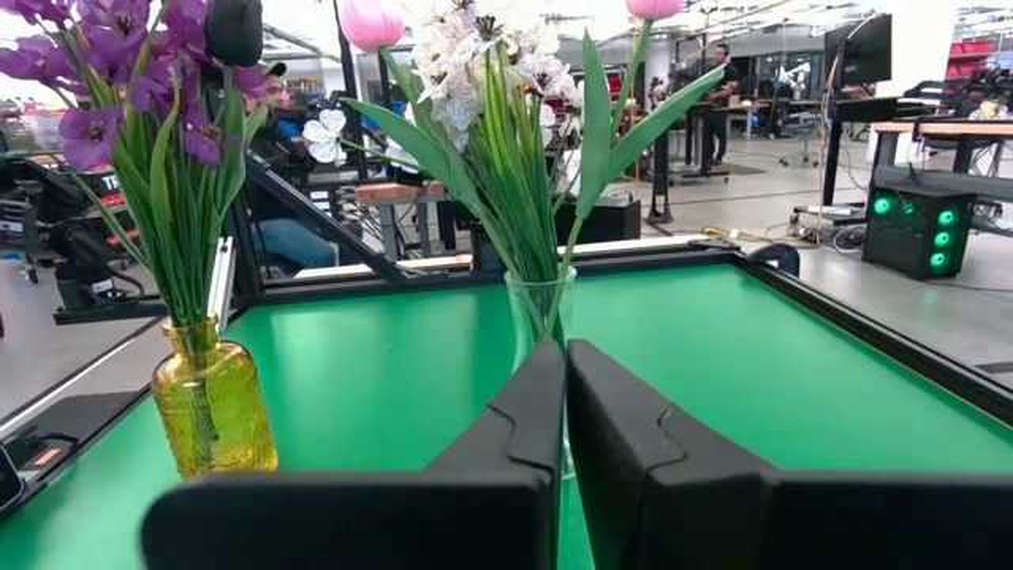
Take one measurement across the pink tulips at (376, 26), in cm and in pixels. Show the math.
Actual size ≈ 3.3 cm
Opposite edges: (341, 26), (404, 26)
Apparent size = 404 − 341 = 63 px
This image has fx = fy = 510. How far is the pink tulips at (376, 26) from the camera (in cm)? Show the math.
Distance = focal length × actual size / apparent size = 510 × 3.3 / 63 = 26.7 cm
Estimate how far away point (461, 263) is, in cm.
81.1
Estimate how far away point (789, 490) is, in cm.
3.4
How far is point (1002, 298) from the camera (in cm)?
247.6
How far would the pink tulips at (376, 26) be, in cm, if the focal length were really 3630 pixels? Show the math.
Distance = focal length × actual size / apparent size = 3630 × 3.3 / 63 = 190.1 cm
